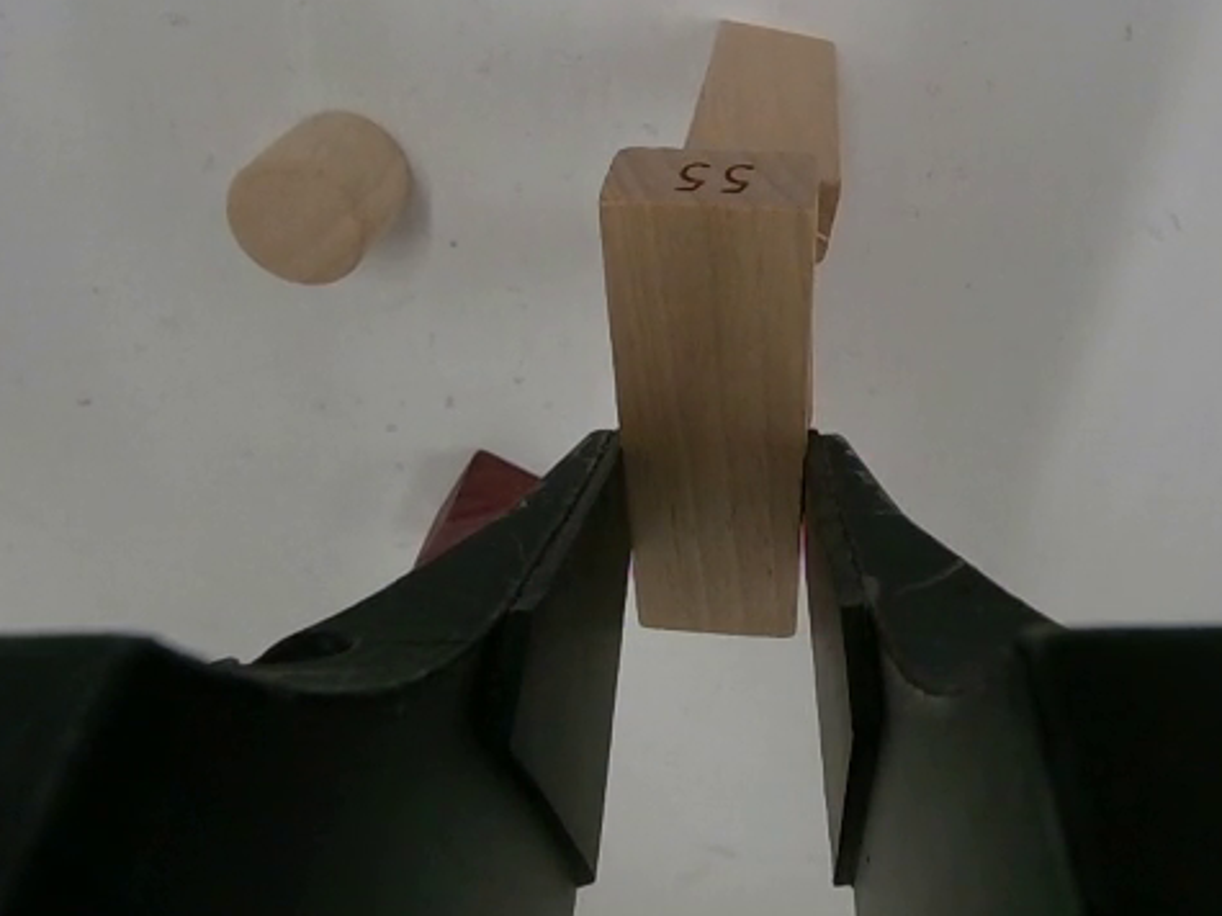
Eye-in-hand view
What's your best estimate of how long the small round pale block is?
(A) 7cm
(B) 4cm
(B) 4cm
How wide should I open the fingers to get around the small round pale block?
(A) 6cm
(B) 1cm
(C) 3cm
(C) 3cm
